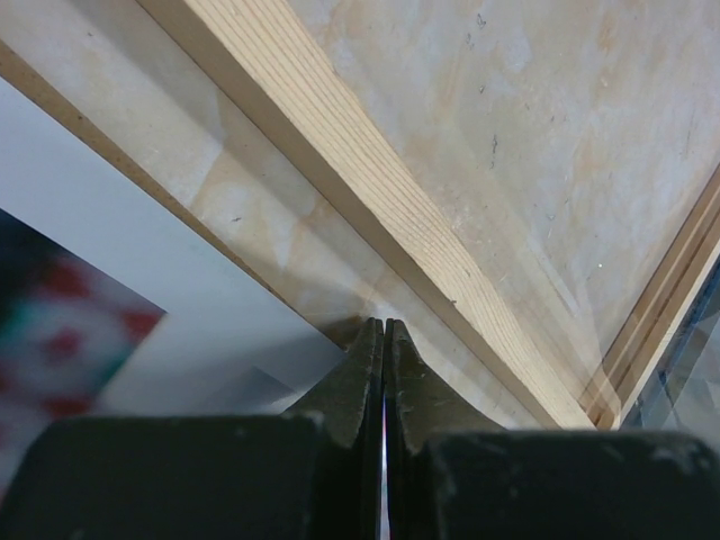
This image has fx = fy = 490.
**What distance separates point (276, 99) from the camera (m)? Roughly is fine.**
Estimated at 0.09 metres.

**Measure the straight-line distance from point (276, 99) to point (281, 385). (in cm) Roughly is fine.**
I get 8 centimetres.

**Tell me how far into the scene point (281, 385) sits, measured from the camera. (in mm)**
136 millimetres.

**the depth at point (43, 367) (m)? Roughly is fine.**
About 0.10 metres from the camera.

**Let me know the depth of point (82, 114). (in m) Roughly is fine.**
Depth: 0.09 metres.

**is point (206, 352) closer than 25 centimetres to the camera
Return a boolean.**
True

